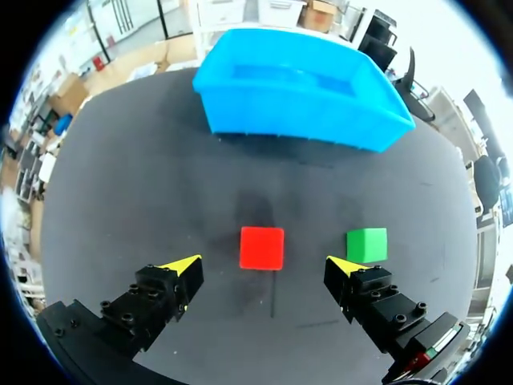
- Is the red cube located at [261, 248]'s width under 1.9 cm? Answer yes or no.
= no
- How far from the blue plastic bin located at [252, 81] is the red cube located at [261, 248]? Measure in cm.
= 12.3
